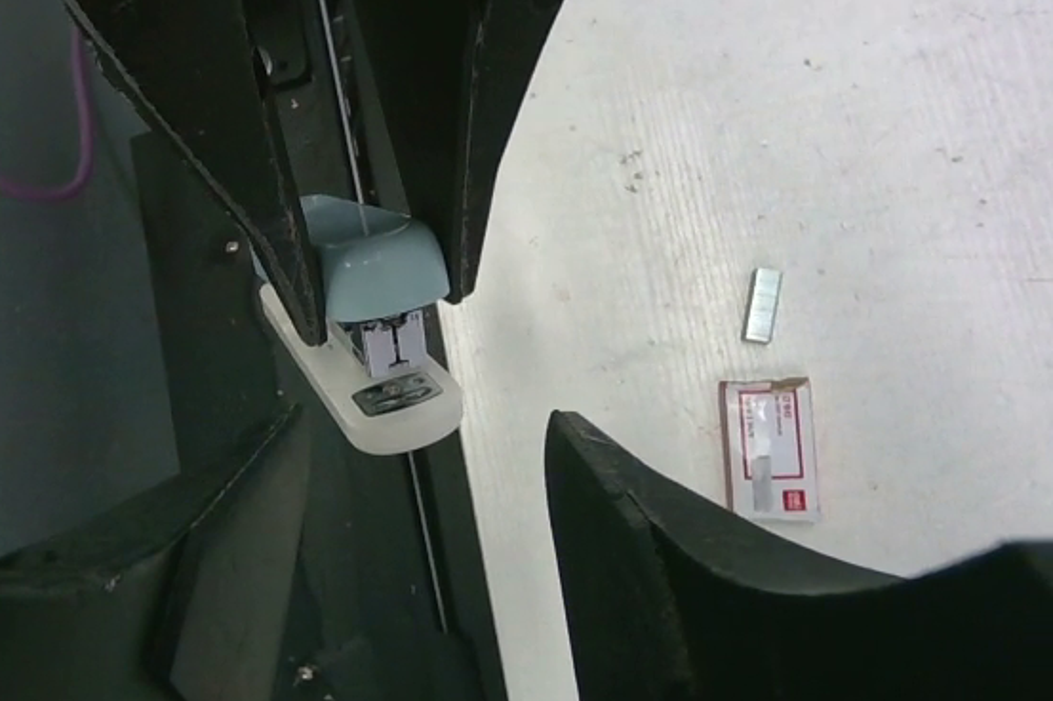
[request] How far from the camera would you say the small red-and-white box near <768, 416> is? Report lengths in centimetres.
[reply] Approx. 35.6 centimetres.
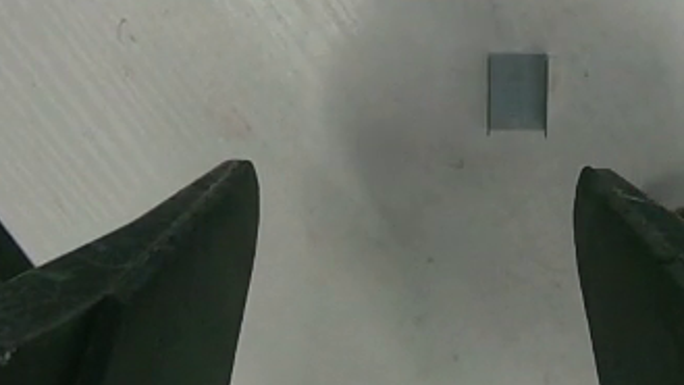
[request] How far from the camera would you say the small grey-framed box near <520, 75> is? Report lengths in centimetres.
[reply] Approx. 17.4 centimetres.
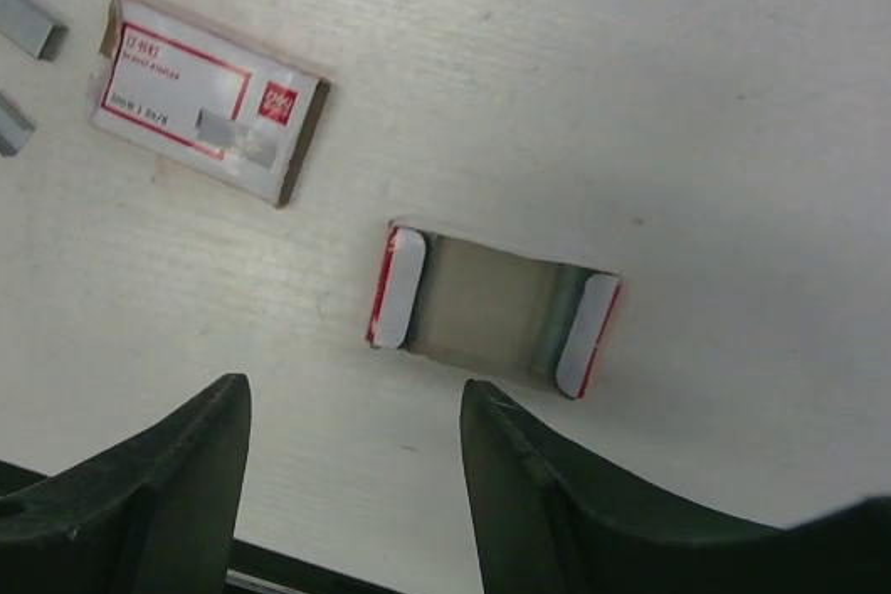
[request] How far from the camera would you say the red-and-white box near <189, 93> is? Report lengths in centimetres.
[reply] Approx. 19.1 centimetres.
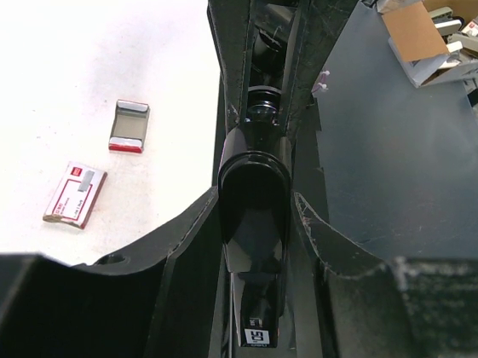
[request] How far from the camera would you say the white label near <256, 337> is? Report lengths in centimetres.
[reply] Approx. 18.4 centimetres.
